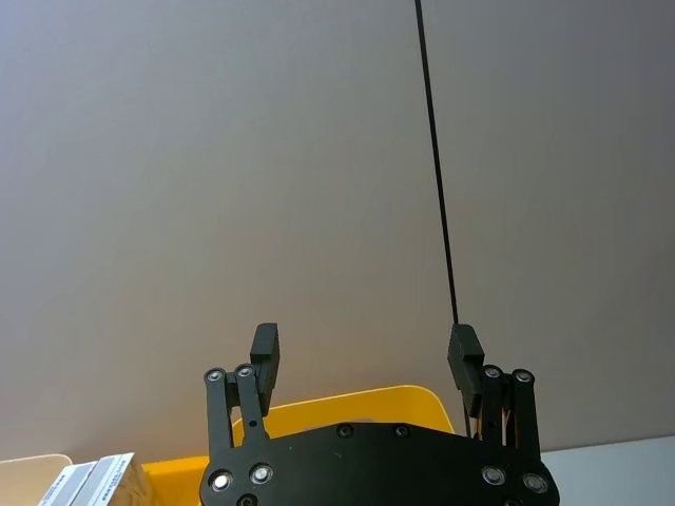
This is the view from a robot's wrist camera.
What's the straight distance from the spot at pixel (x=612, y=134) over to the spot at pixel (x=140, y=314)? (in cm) 43 cm
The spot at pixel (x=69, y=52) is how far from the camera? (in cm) 31 cm
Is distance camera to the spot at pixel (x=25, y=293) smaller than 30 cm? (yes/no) no
